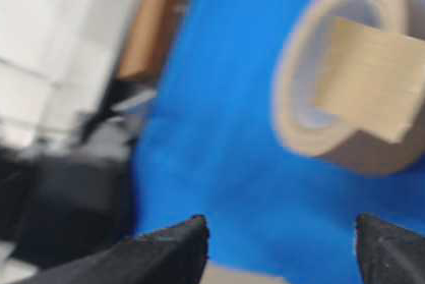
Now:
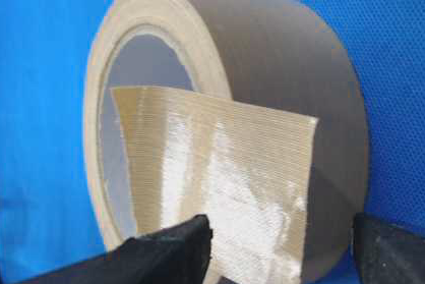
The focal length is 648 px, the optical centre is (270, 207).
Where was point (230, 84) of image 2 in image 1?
[410, 29]
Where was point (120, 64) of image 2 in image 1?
[340, 16]
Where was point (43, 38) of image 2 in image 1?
[252, 6]
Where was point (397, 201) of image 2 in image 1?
out of view
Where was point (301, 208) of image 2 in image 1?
out of view
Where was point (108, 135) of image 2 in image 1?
[312, 55]
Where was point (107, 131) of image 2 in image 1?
[312, 52]
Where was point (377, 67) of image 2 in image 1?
out of view
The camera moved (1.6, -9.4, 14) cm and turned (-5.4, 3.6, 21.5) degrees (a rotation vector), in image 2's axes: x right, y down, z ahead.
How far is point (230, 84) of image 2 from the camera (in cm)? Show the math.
In image 1: (410, 29)
Lens distortion: small
Without the rotation = (410, 29) rotated by (5.4, -3.6, -21.5) degrees = (285, -68)
Disparity in y = -68 - 84 = -152 px
Pixels from centre = -68 - 207 = -275 px
Depth = (focal length * move down - pixels from centre * move ahead) / disparity = (648 * (-9.4) - (-275) * 14) / (-152) = (-6091.2 - (-3850)) / (-152) = -2241.2 / (-152) = 14.7 cm
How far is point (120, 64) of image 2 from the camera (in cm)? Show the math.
In image 1: (340, 16)
Lens distortion: small
Without the rotation = (340, 16) rotated by (5.4, -3.6, -21.5) degrees = (213, -56)
Disparity in y = -56 - 64 = -120 px
Pixels from centre = -56 - 207 = -263 px
Depth = (focal length * move down - pixels from centre * move ahead) / disparity = (648 * (-9.4) - (-263) * 14) / (-120) = (-6091.2 - (-3682)) / (-120) = -2409.2 / (-120) = 20.1 cm
